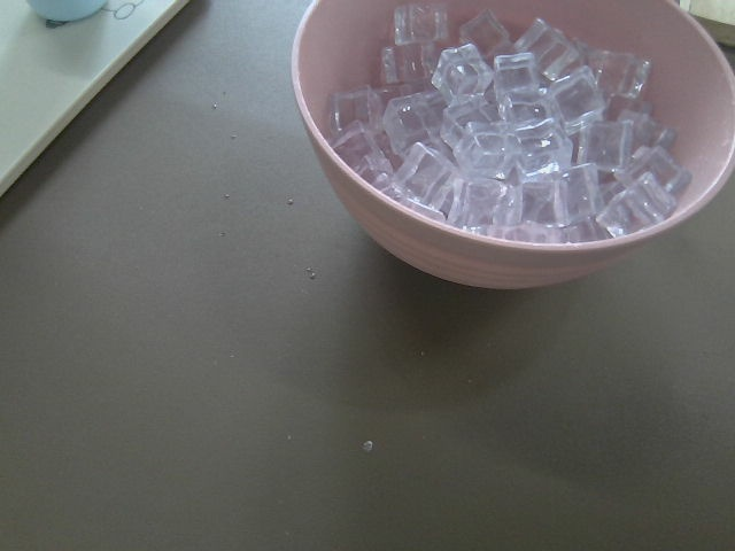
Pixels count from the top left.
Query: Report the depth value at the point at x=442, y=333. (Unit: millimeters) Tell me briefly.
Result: In camera coordinates, the point at x=442, y=333 has a depth of 281 millimeters.
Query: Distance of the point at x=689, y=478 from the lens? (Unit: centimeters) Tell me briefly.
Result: The point at x=689, y=478 has a depth from the camera of 24.8 centimeters.
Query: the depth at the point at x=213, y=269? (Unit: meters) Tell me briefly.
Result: Seen from the camera, the point at x=213, y=269 lies at a depth of 0.297 meters.
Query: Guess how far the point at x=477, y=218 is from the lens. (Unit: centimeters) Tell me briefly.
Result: Seen from the camera, the point at x=477, y=218 lies at a depth of 24.7 centimeters.
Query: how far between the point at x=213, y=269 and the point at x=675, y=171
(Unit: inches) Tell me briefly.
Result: The estimated distance from the point at x=675, y=171 to the point at x=213, y=269 is 9.3 inches.
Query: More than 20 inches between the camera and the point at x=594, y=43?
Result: nope
